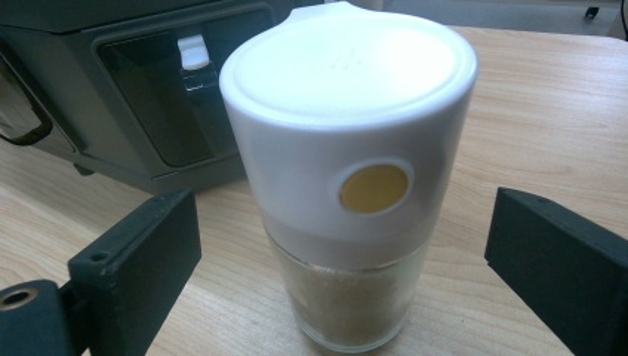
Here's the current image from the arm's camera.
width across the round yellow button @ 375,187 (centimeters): 1.4
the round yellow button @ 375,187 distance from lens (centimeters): 6.5
